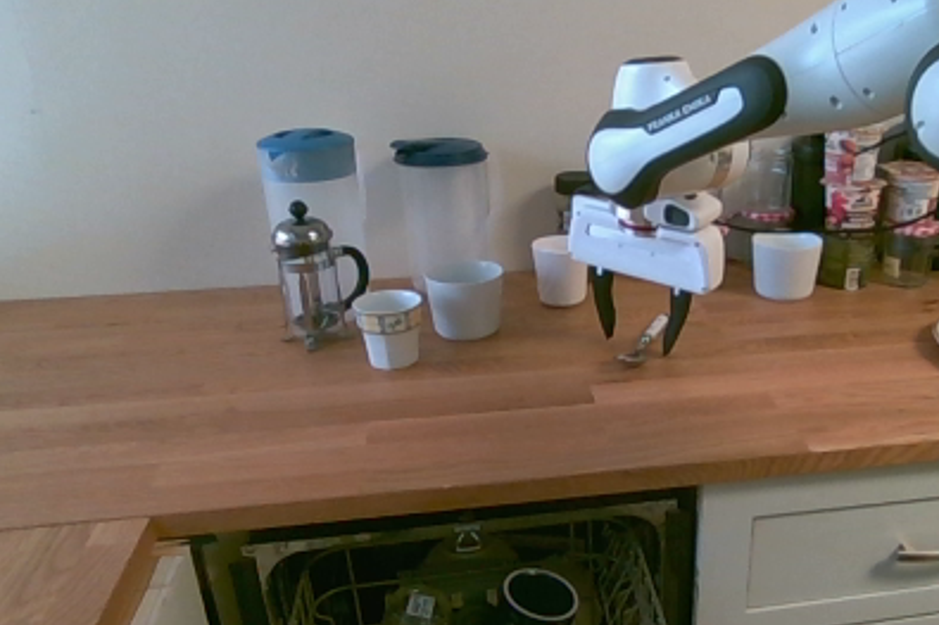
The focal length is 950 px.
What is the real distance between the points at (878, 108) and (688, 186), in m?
0.24
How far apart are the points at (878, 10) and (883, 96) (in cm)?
6.6
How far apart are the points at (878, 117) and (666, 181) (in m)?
0.22
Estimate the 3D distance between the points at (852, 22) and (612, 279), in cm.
49.6
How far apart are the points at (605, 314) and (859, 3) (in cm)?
54.0
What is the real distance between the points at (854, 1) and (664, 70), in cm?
28.3
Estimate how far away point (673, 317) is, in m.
1.15
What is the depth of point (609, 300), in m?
1.19
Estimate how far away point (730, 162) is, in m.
0.98
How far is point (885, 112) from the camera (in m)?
0.79
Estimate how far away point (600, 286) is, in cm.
118.9
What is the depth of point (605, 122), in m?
0.94
